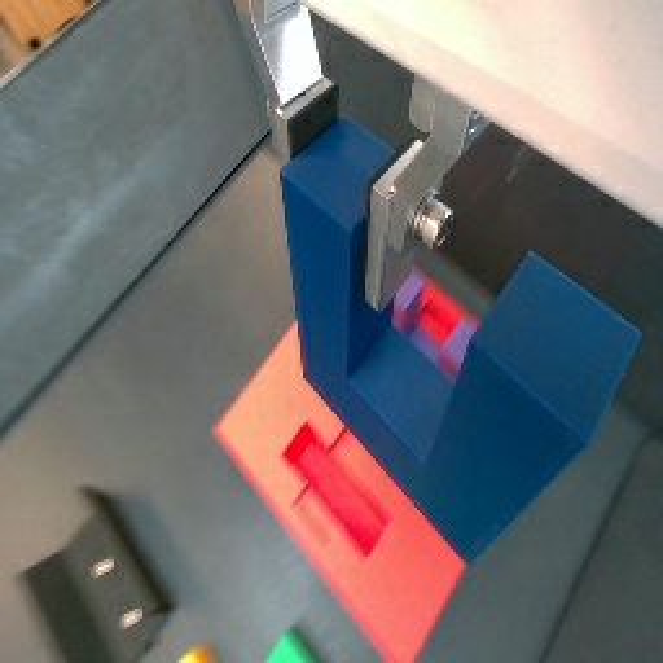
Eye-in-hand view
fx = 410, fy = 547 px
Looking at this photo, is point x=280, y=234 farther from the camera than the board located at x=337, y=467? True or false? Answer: True.
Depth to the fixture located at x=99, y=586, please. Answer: 15.8 inches.
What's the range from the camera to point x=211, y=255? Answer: 20.8 inches.
